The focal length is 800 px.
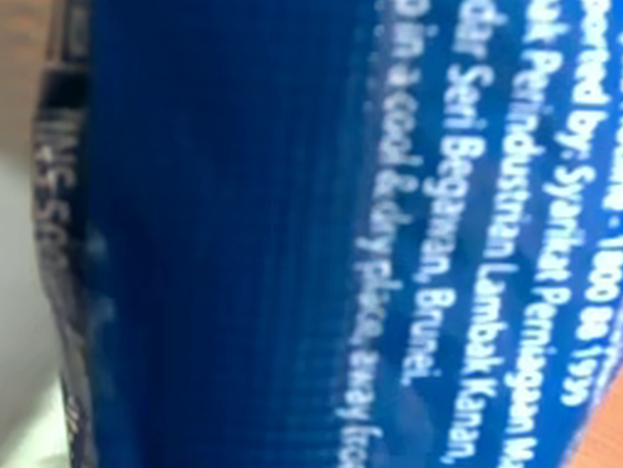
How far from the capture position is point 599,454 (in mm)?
610

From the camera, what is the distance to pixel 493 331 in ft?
0.188

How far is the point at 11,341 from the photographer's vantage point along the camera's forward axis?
500 mm

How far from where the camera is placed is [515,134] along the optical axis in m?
0.054

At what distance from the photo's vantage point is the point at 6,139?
54.2 centimetres

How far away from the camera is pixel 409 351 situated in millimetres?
56

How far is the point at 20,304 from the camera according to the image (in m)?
0.513
